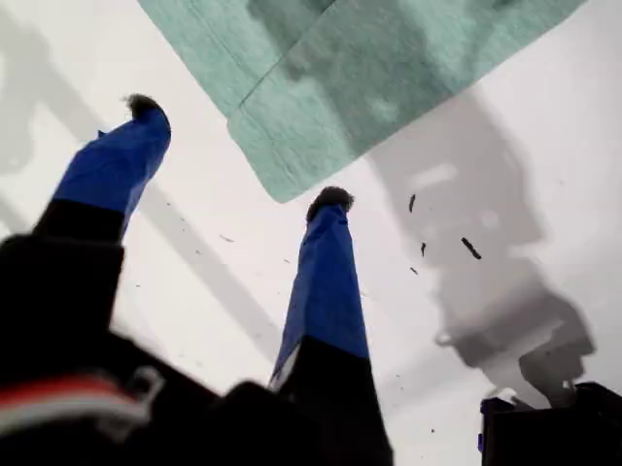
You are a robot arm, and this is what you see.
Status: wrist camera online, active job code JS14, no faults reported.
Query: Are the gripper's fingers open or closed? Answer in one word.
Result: Open
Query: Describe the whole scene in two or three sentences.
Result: Two gripper fingers wrapped in blue, with dark tips, reach over a white surface. A pale green piece of fabric lies near the top, and a few small dark bits are scattered on the surface. Soft shadows fall across the right side, and a dark object shows at the bottom right corner.
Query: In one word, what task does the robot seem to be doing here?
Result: Cleaning
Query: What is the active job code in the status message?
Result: The code is JS14.
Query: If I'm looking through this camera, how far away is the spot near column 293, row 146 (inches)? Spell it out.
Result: ten inches
